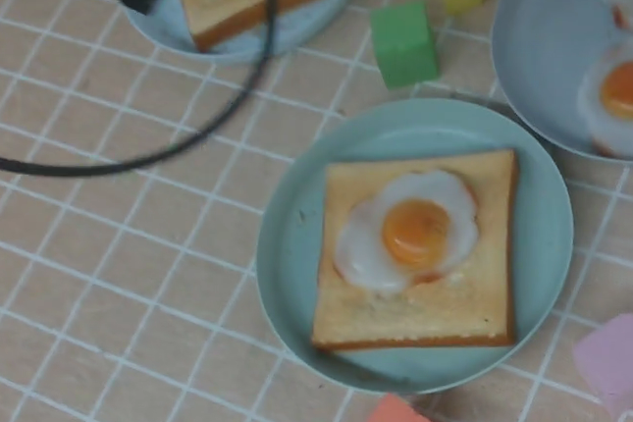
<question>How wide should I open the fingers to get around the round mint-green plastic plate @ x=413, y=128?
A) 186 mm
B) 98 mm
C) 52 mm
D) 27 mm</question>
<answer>A</answer>
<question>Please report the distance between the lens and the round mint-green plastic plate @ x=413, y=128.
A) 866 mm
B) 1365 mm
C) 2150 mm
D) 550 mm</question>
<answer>D</answer>
